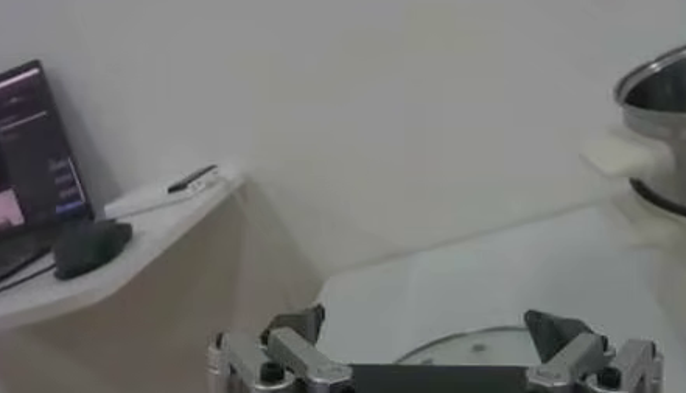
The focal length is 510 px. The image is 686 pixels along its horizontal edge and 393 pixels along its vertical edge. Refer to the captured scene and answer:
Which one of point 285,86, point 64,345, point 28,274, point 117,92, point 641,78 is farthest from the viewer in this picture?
point 64,345

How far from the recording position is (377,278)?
29.17 inches

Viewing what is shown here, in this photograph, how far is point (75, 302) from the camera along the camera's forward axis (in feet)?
1.657

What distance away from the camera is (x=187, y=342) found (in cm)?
94.2

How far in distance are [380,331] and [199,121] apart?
421mm

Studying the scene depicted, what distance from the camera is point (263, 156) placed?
0.793m

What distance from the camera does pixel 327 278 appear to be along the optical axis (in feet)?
2.727

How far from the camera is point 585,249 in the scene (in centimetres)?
59.3

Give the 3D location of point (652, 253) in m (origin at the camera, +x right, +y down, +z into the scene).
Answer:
(0.345, 0.064, 0.531)

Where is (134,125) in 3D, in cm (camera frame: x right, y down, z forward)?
(-31.8, -11.1, 83.2)

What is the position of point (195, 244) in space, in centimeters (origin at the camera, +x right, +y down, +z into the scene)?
(-23.7, 7.8, 87.0)

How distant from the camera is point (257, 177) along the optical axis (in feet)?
2.649

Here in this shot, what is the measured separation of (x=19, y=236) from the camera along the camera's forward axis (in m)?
0.877

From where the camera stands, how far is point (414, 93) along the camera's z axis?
0.704 m

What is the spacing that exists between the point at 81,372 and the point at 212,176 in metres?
0.539

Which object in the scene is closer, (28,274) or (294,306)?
(28,274)

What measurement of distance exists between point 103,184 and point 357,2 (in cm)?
51.0

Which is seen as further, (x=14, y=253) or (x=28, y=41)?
(x=28, y=41)

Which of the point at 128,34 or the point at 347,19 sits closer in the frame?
the point at 347,19

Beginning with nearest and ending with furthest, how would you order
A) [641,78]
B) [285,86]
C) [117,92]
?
1. [641,78]
2. [285,86]
3. [117,92]

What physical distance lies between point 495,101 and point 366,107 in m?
0.181

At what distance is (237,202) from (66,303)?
1.126ft

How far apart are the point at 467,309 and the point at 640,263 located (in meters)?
0.199
